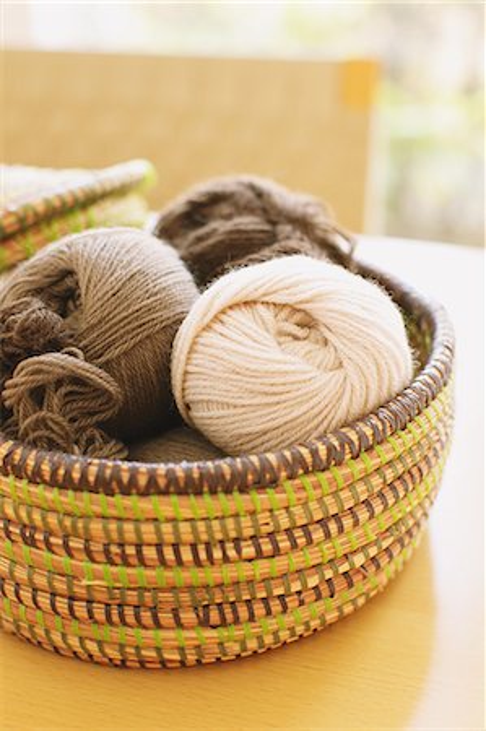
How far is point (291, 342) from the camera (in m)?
0.427
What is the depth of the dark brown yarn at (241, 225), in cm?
58.5
